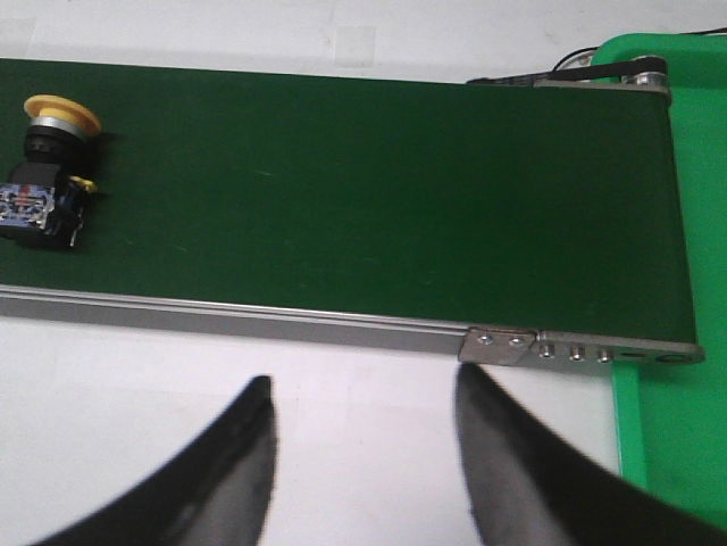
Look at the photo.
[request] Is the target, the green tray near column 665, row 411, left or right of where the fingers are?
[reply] right
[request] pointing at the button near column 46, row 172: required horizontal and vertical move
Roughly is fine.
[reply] left 7 inches, then up 0 inches
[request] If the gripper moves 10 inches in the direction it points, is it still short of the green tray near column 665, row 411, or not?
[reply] nope
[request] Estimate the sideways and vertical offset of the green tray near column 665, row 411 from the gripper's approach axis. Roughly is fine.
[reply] right 7 inches, then down 5 inches
